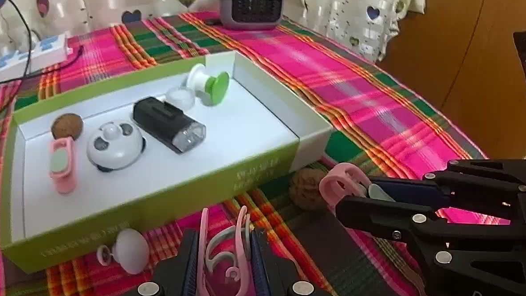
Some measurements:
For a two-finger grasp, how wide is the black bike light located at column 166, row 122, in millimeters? 30 millimeters.
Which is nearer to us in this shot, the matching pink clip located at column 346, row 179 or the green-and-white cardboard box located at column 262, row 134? The matching pink clip.
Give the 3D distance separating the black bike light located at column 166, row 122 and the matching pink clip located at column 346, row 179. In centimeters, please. 14.0 centimeters.
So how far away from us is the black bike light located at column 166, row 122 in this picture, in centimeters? 21.0 centimeters.
